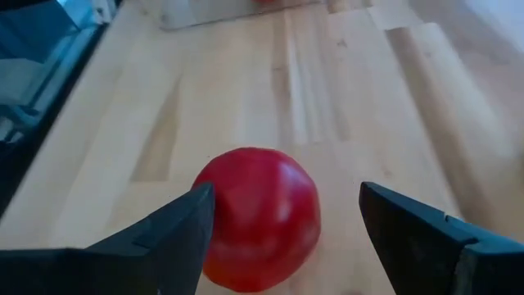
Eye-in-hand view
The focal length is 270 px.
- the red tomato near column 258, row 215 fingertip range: 1.6 centimeters
